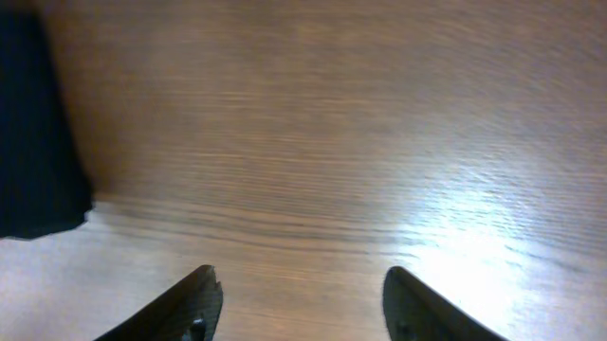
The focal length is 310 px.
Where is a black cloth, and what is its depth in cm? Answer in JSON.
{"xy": [45, 186], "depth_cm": 19.5}
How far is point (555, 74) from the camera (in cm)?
14.8
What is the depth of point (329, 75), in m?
0.165
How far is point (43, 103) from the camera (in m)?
0.185
